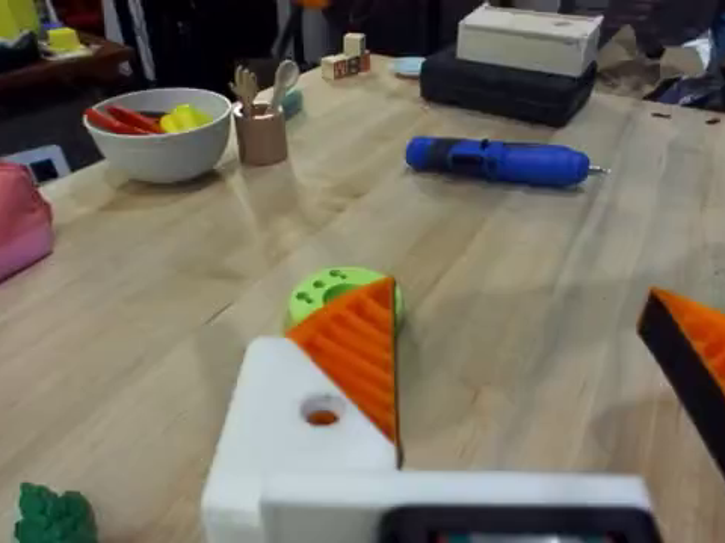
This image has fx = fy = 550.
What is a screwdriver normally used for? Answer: It is used to tighten or loosen screws.
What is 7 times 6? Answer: It's 42.
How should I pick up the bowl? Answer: Hold it by the rim or sides and keep it level so the things inside don't spill.
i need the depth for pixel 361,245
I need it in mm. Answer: approx. 524 mm
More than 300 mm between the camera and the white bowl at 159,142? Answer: yes
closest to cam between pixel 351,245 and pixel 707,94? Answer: pixel 351,245
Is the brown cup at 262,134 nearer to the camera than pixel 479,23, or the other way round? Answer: the brown cup at 262,134
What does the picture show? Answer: A gripper with orange-padded fingers is over a light wooden table holding a bowl, a cup of utensils, a blue tool, a green ring-like object and some boxes.
